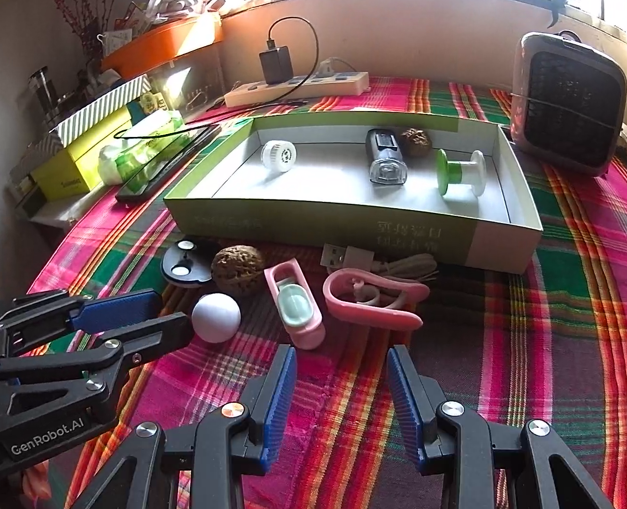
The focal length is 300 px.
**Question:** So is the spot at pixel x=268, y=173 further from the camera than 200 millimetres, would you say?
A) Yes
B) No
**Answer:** A

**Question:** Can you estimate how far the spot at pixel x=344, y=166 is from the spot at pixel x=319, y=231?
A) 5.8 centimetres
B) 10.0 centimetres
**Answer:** B

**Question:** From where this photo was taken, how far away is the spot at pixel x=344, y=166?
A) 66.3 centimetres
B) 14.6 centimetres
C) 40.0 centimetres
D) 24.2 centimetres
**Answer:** D

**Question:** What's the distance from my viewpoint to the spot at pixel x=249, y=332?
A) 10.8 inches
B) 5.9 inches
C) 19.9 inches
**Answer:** B

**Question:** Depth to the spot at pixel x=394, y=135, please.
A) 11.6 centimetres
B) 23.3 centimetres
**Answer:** B

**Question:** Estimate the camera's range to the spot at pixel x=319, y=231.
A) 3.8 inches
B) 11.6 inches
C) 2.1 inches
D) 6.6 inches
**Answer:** D

